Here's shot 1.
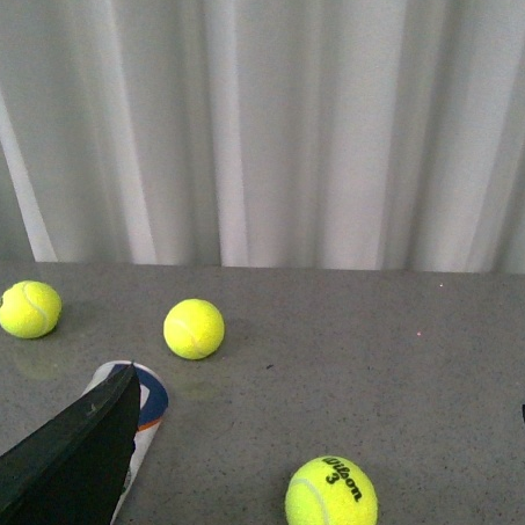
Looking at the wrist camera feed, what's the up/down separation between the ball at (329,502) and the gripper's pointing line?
Down by 22.7cm
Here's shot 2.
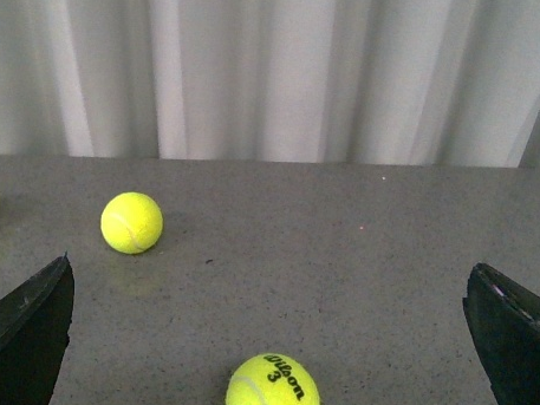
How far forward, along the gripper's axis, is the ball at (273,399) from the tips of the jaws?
12.2cm
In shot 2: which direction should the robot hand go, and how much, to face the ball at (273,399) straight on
Right by 2.6cm, down by 22.7cm
